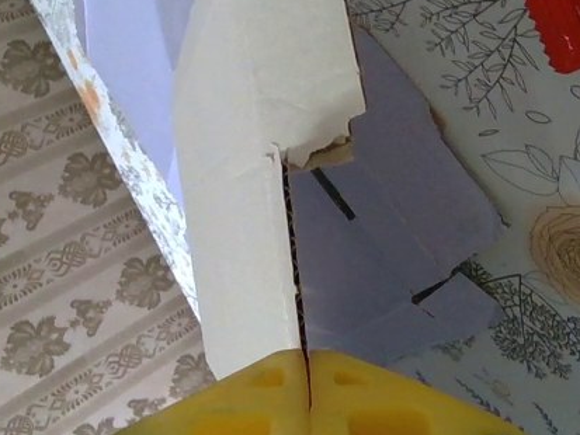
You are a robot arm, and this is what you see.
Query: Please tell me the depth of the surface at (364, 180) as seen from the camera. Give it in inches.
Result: approx. 8.2 in
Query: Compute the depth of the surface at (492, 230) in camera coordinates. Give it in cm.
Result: approx. 17.9 cm
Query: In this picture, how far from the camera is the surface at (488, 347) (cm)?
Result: approx. 22.6 cm
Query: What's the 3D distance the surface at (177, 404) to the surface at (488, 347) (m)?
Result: approx. 0.181 m
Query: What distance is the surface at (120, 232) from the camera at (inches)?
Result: approx. 26.2 in
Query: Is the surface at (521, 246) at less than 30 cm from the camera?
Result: yes
